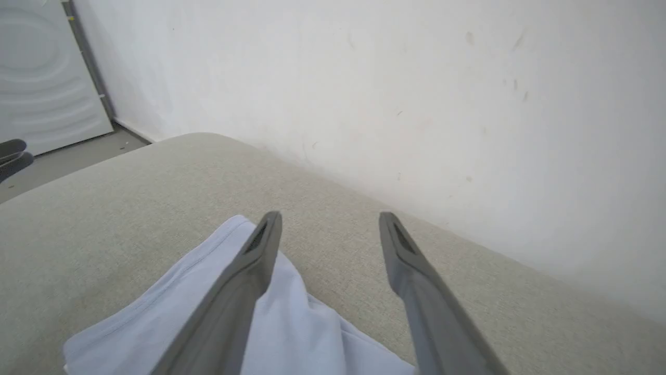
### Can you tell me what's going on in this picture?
Two gripper fingers reach over a pale piece of fabric lying on a beige-grey surface beside a white wall.

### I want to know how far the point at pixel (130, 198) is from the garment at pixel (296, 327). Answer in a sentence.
The real-world distance between the point at pixel (130, 198) and the garment at pixel (296, 327) is approximately 321 millimeters.

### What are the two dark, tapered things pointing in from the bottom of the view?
Gripper fingers

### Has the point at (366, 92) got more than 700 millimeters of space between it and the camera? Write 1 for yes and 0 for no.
0

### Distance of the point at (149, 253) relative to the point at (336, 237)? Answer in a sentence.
The point at (336, 237) and the point at (149, 253) sit about 230 millimeters from each other.

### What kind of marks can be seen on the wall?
Small scuffs and chips

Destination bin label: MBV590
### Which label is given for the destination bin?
The destination bin is labelled MBV590.

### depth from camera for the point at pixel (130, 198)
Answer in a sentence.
The camera is separated from the point at pixel (130, 198) by 377 millimeters.

